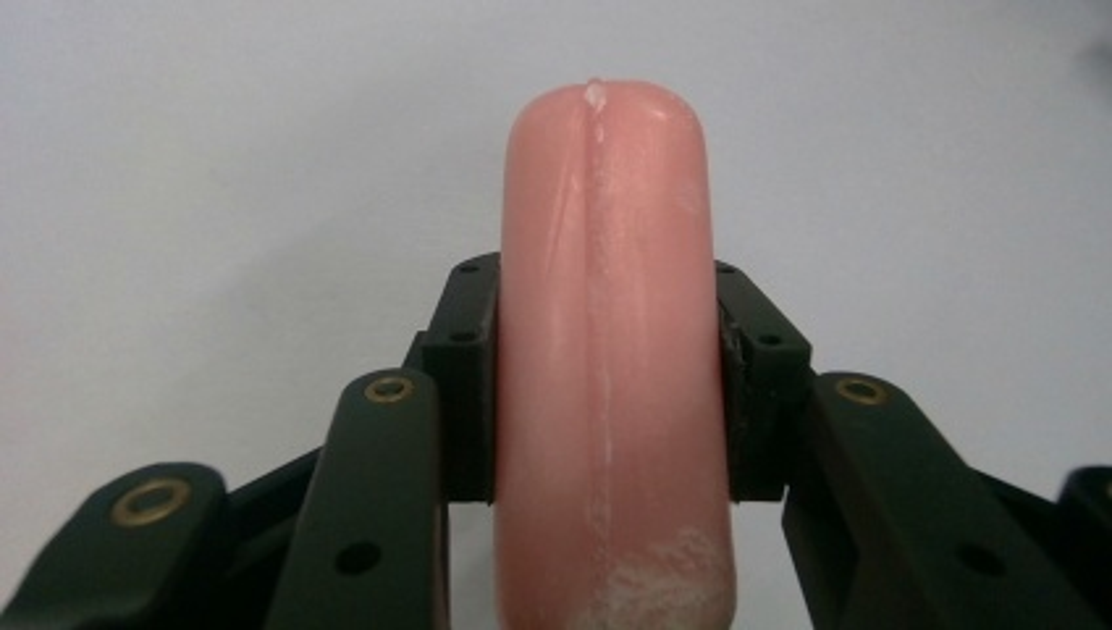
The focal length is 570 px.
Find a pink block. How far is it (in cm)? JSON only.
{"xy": [612, 505], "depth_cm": 7.3}
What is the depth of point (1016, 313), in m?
0.194
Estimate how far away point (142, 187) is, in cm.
17.0
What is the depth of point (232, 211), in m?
0.171
